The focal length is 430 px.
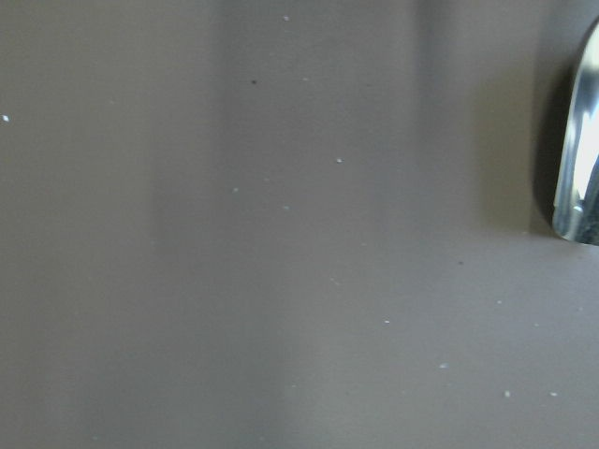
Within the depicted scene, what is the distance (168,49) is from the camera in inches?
10.40

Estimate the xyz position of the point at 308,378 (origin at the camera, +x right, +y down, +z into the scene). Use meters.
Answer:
(0.005, 0.094, 0.263)

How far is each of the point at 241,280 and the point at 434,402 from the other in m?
0.14

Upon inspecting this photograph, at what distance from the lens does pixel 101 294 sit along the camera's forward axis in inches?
10.26

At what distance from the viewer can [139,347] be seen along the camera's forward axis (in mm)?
260

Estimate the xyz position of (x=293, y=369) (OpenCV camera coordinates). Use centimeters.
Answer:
(-0.4, 8.9, 26.3)

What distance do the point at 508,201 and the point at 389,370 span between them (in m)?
0.13

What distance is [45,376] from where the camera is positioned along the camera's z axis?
25.8 centimetres

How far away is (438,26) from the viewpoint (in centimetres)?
26.9

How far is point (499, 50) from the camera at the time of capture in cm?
27.0

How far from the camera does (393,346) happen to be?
264 mm

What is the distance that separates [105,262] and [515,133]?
26.1 centimetres

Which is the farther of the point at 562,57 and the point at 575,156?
the point at 562,57

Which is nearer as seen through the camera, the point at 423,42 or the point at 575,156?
the point at 575,156

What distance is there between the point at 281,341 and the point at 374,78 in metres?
0.17

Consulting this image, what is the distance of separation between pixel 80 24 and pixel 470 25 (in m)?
0.24

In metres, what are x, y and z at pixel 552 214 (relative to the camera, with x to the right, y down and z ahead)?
(0.155, -0.005, 0.265)

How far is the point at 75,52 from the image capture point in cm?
26.3

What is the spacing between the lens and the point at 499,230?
0.26 m

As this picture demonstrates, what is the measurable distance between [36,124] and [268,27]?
15.2 cm
